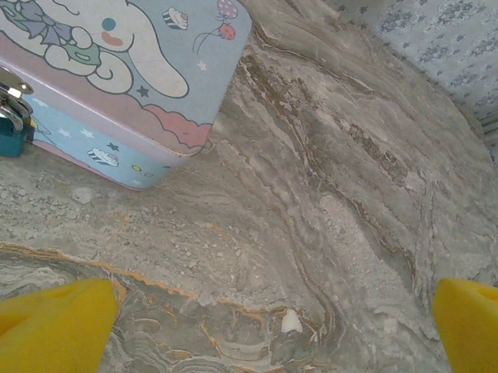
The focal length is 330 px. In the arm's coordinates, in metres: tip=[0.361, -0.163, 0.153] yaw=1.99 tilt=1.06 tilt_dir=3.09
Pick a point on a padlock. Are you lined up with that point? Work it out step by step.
Padlock: at (15, 112)
Spot straight below the gripper: (130, 312)
Error right in the image: about -0.080 m
Error up in the image: about 0.083 m
Image right, in the arm's axes = (cos(yaw), sin(yaw)) = (cos(1.99), sin(1.99)) = (-0.407, 0.913)
Image up, in the arm's axes = (-sin(yaw), cos(yaw)) = (-0.913, -0.407)
Move = error right * image right + error up * image up = -0.080 * (-0.407, 0.913) + 0.083 * (-0.913, -0.407) = (-0.043, -0.107) m
Target = tip + move = (0.361, -0.163) + (-0.043, -0.107) = (0.318, -0.270) m
Length of the move = sqrt((-0.043)^2 + (-0.107)^2) = 0.115 m
Lined up (within 0.02 m)? 0.115 >= 0.02, so no
